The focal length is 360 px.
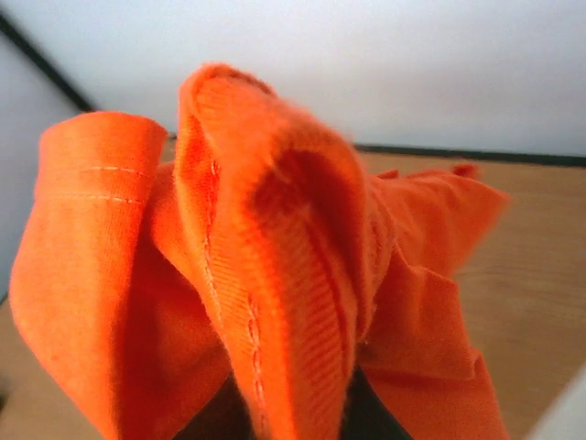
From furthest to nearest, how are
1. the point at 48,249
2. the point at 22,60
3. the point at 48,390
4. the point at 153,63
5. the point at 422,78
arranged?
the point at 22,60 → the point at 153,63 → the point at 48,390 → the point at 422,78 → the point at 48,249

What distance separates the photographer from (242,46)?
53.4cm

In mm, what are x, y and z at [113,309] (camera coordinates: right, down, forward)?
(-41, 21, 81)

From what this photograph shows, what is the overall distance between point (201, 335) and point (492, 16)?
452 millimetres

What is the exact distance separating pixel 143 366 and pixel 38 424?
593 millimetres

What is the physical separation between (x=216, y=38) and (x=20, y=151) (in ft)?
1.691

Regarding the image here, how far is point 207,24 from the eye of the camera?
520 millimetres

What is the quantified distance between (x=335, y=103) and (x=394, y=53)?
12.9 centimetres

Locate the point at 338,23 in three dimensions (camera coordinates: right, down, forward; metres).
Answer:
(0.058, -0.247, 0.452)

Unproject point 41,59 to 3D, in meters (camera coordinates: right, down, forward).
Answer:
(-0.519, -0.329, 0.732)

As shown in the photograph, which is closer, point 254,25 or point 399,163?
point 254,25

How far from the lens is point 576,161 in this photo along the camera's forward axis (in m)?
0.493

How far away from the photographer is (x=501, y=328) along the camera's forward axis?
0.402 m

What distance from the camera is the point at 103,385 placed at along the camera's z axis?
0.278 ft

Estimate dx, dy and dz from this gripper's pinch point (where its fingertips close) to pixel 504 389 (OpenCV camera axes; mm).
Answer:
(221, 146, 276)

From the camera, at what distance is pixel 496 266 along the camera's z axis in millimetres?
440

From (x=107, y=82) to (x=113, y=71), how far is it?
5.3 cm

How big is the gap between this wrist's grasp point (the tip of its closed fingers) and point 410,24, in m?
0.443

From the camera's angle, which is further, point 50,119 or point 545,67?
point 50,119

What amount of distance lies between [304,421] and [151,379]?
0.176 ft

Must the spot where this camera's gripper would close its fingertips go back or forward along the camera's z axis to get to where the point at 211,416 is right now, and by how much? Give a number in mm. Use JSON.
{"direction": "back", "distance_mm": 42}

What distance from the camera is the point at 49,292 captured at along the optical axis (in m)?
0.082

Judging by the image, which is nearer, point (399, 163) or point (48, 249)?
point (48, 249)

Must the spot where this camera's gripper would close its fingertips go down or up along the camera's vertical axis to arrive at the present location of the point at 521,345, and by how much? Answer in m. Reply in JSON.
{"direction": "down", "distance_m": 0.106}

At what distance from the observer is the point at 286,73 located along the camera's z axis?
0.553 meters

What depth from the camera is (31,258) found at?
3.28 inches

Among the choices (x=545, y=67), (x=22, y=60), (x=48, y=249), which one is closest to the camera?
(x=48, y=249)
